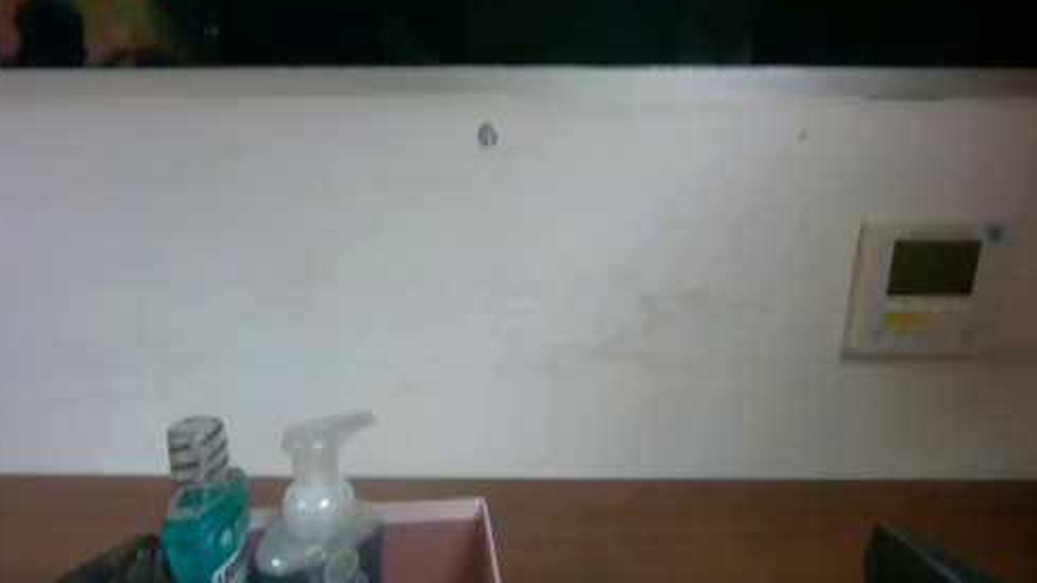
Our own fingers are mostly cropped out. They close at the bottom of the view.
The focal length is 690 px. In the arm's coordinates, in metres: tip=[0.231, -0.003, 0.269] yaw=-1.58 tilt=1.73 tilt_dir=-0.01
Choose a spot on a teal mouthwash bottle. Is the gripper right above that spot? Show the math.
Teal mouthwash bottle: at (205, 529)
Spot straight below the gripper: below the picture
Gap right in the picture ≈ -0.165 m
Gap up in the picture ≈ 0.253 m
Picture right, in the arm's axes = (cos(yaw), sin(yaw)) = (cos(-1.58), sin(-1.58)) = (-0.009, -1.000)
Picture up, in the arm's axes = (-sin(yaw), cos(yaw)) = (1.000, -0.009)
Move = gap right × picture right + gap up × picture up = -0.165 × (-0.009, -1.000) + 0.253 × (1.000, -0.009) = (0.254, 0.163) m
New position = tip + move = (0.231, -0.003) + (0.254, 0.163) = (0.485, 0.160) m
Distance to move = √(0.254² + 0.163²) = 0.302 m
Lined up (within 0.02 m)? 0.302 ≥ 0.02, so no
